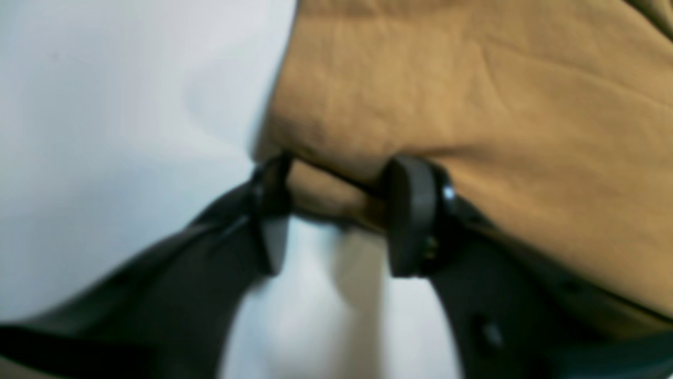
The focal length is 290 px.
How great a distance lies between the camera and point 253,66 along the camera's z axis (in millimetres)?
112

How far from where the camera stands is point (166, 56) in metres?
0.11

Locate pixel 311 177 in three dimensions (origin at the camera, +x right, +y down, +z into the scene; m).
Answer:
(-0.011, -0.006, 0.105)

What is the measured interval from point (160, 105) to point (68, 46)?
40mm

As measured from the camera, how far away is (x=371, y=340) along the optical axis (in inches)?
4.63

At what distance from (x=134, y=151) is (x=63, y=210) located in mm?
33

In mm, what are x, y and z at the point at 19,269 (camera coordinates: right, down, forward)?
(-116, 28, 100)

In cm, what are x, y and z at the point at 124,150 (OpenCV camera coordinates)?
(-8.2, -1.6, 10.6)

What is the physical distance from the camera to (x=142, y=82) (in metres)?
0.11

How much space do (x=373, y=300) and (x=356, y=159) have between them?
5.9 cm

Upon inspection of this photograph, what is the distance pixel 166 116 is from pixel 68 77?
0.04 m

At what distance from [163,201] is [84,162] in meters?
0.03

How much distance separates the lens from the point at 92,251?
0.10 metres

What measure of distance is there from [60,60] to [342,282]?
0.14m

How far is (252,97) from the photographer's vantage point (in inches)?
4.39

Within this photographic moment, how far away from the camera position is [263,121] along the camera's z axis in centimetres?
11.1

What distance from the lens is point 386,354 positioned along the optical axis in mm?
118

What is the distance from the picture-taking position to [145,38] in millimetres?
109
